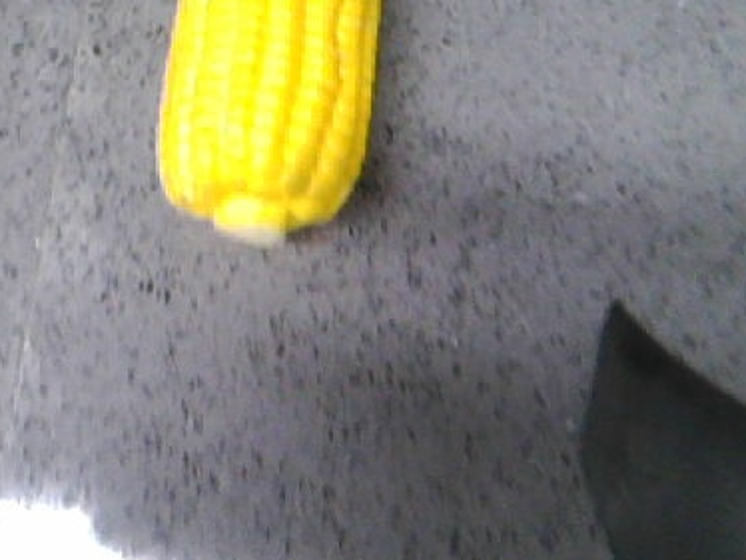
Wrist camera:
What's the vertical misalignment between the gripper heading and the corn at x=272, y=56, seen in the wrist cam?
12 mm up
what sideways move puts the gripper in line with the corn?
3 mm to the right
